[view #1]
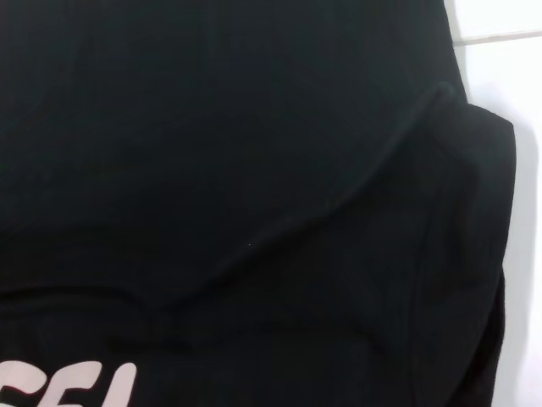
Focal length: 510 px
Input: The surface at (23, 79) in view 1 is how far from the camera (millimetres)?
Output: 387
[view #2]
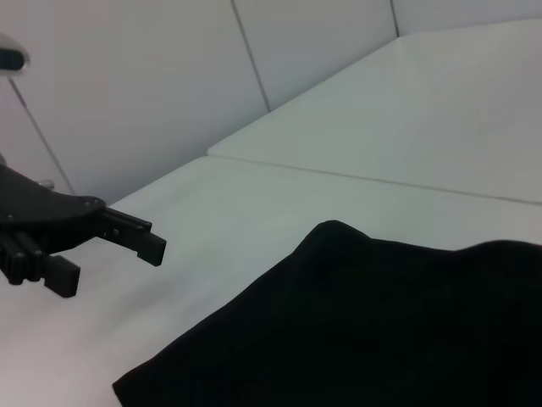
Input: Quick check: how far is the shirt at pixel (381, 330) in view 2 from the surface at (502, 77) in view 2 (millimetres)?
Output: 521
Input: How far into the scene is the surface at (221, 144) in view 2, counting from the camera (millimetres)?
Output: 911
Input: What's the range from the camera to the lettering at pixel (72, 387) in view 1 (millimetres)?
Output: 256
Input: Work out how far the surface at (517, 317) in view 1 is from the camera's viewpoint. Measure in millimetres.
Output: 219
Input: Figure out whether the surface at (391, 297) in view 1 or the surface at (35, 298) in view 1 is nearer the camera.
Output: surface at (391, 297) in view 1
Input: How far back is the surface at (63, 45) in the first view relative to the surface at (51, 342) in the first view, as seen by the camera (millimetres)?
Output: 118
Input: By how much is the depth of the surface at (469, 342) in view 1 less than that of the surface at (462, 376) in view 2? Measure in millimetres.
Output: 94
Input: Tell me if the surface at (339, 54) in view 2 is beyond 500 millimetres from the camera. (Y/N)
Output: Y
